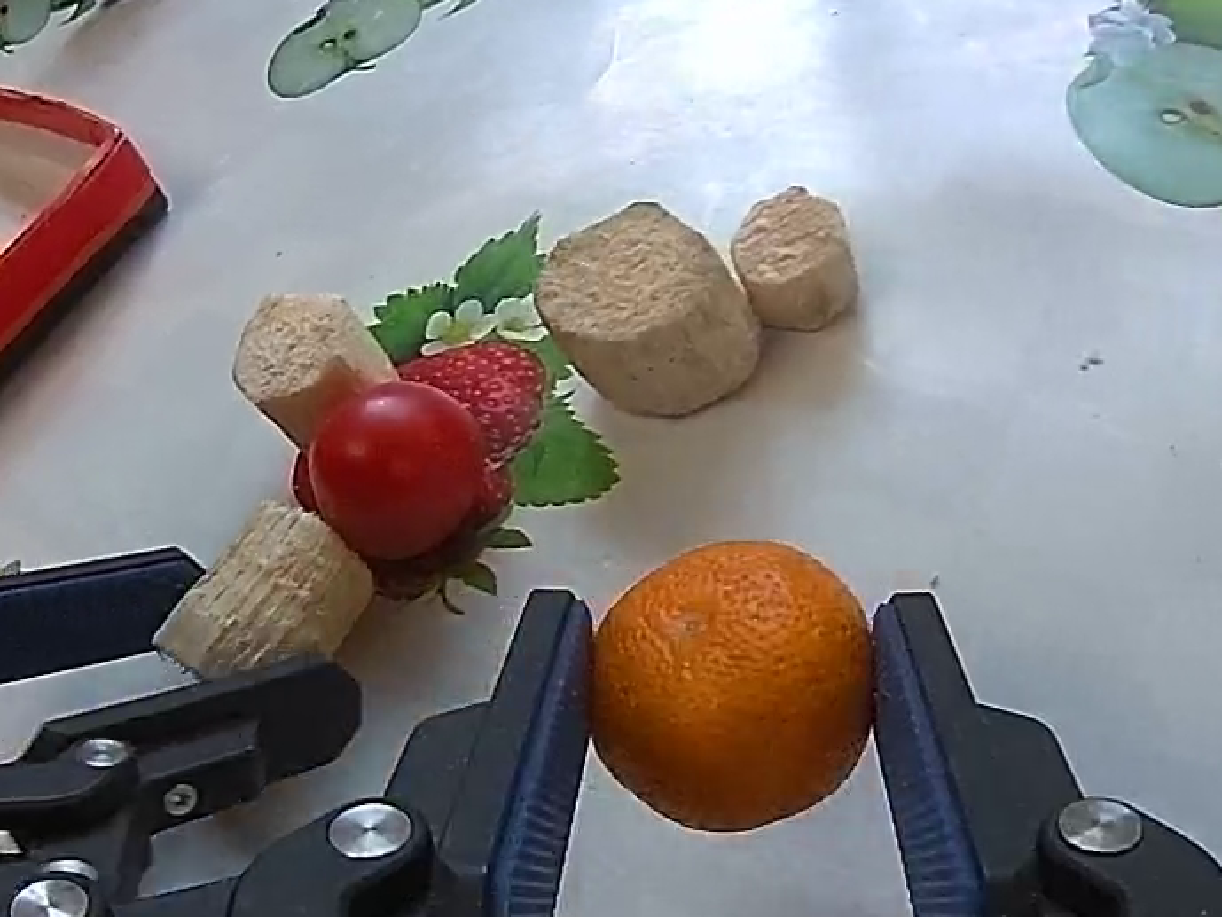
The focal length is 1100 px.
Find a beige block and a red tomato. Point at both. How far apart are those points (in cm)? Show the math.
Beige block: pixel (641, 300), depth: about 19.3 cm
Red tomato: pixel (394, 462), depth: about 18.4 cm
Difference across the image: about 5.1 cm
Depth difference = 19.3 - 18.4 = 0.9 cm
Straight-line distance = sqrt(difference across the image^2 + depth difference^2) = sqrt(5.1^2 + 0.9^2) = 5.2 cm
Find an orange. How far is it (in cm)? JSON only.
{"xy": [729, 692], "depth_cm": 11.1}
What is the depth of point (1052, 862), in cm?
7.3
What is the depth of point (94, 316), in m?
0.28
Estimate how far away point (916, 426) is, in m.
0.19
